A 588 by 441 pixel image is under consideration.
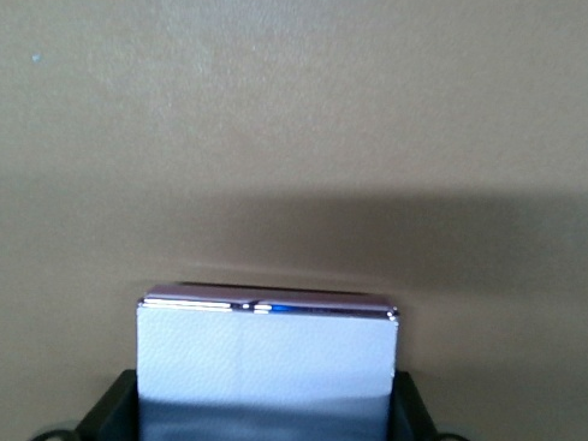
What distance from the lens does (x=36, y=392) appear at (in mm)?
163

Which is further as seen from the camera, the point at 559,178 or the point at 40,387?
the point at 40,387

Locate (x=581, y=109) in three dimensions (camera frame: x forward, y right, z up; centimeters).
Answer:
(13.3, 8.3, 3.2)

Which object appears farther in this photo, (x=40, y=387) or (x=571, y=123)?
(x=40, y=387)

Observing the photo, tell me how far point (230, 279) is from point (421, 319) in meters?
0.062

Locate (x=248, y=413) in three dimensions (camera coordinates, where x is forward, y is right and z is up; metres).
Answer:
(0.133, -0.013, -0.055)

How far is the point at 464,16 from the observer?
0.132 meters

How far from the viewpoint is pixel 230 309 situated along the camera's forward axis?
0.130 meters

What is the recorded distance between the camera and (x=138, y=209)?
0.150 m

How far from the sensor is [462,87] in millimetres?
135

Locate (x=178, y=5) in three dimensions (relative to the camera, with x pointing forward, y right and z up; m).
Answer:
(0.139, -0.035, 0.065)

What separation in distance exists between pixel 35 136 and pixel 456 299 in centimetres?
14.3

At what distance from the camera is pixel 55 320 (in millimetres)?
158

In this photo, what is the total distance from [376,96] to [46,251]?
0.118 m

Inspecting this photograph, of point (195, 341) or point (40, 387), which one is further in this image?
point (40, 387)

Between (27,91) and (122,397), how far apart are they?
9.9 cm

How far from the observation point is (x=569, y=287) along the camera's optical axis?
0.460ft

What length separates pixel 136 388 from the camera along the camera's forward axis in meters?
0.145

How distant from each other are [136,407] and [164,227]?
2.20 inches

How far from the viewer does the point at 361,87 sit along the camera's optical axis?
0.138 metres
